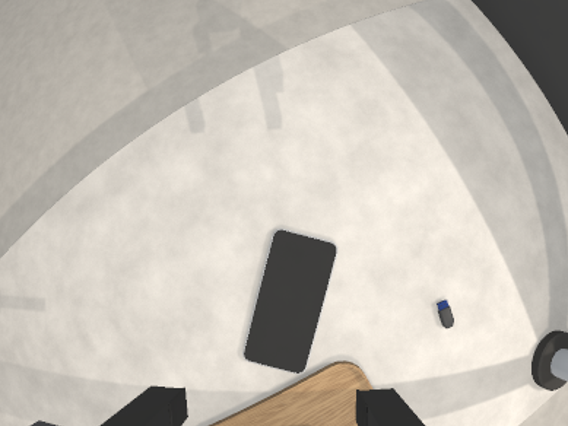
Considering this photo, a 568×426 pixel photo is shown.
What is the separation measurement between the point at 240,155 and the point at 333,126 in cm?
12.0

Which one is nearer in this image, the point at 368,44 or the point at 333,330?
the point at 333,330

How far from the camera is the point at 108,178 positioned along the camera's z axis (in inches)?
16.09

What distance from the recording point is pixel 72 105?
1.18 meters

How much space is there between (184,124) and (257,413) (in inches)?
14.72

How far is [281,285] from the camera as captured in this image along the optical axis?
14.66 inches

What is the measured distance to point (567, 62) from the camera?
1.092 ft

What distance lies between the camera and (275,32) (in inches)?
46.56

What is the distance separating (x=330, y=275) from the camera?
14.66 inches

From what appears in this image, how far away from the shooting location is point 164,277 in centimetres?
38.7

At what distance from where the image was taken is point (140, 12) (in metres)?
1.23

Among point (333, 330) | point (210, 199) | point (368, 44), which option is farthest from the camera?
point (368, 44)

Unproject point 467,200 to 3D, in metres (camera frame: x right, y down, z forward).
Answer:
(0.235, -0.023, 0.388)

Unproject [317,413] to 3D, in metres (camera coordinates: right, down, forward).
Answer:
(0.039, 0.240, 0.352)

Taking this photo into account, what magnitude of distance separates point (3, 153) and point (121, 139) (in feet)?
2.26

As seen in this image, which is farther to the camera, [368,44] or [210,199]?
[368,44]

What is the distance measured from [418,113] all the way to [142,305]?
1.410ft
